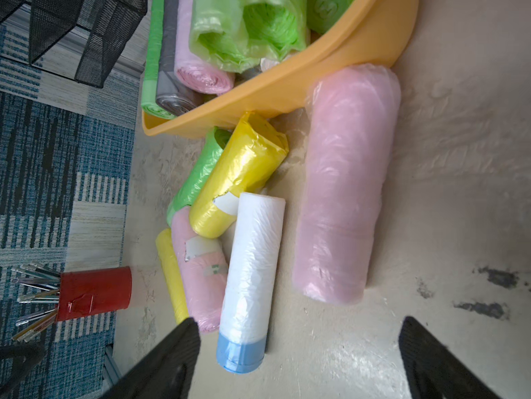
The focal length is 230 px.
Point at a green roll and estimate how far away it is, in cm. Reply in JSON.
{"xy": [217, 139], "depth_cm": 25.2}
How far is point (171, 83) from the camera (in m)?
0.230
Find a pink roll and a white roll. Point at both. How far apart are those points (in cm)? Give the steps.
Pink roll: pixel (357, 97), depth ≈ 13.2 cm
White roll: pixel (260, 220), depth ≈ 19.5 cm
Gap across the image ≈ 9.7 cm
Depth gap = 19.5 - 13.2 = 6.3 cm
Total distance = √(gap across the image² + depth gap²) = √(9.7² + 6.3²) = 11.6 cm
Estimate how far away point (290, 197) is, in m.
0.221
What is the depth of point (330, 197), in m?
0.139
